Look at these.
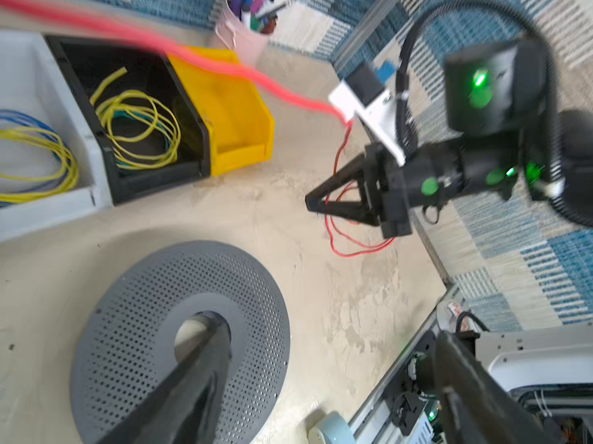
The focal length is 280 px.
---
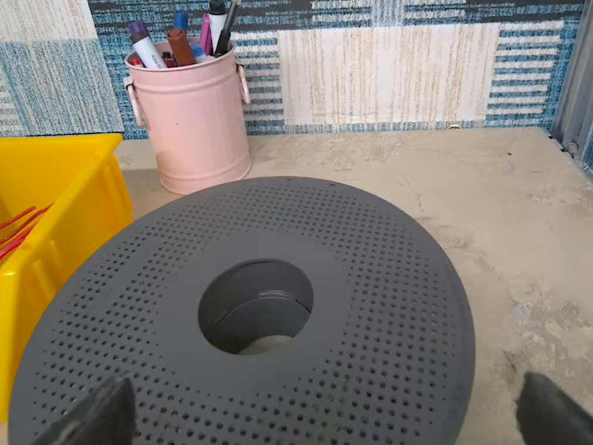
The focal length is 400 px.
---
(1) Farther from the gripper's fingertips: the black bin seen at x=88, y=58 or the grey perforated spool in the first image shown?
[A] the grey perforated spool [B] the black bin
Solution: B
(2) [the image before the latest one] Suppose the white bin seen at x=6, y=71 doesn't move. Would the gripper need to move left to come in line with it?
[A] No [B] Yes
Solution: B
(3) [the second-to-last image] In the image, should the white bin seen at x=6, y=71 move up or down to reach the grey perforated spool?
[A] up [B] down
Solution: B
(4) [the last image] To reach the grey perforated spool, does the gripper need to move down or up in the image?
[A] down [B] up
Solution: A
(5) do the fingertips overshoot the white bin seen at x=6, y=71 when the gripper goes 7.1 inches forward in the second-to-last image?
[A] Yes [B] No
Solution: B
